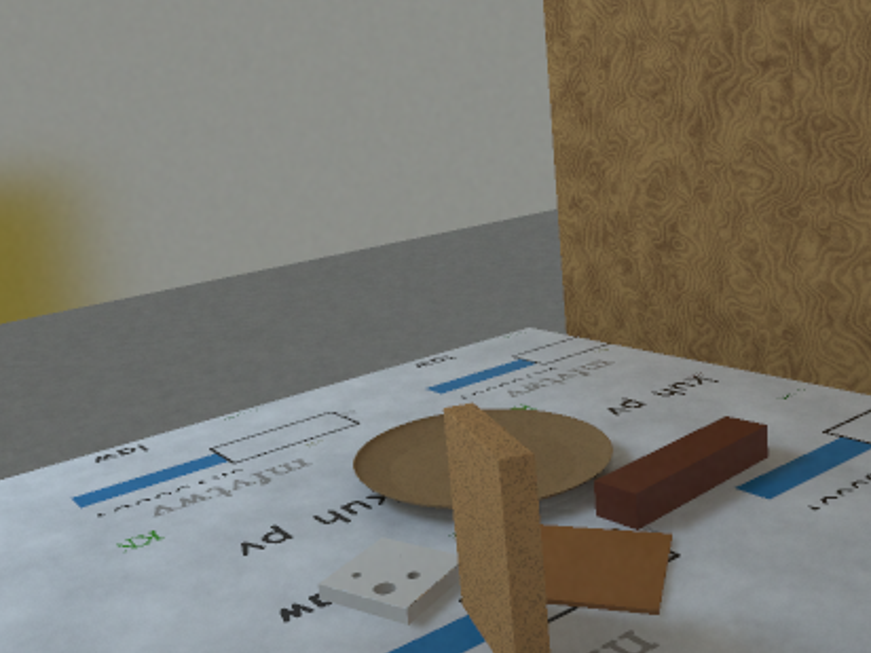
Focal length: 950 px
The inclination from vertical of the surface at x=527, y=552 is 0 degrees.
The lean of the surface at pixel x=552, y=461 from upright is 90 degrees.
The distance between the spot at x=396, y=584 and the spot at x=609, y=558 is 0.12 m.
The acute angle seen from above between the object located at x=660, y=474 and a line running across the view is 42 degrees.
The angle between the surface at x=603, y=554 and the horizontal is 0 degrees.
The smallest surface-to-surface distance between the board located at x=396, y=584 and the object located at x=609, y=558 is 0.02 m.
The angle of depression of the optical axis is 14 degrees.
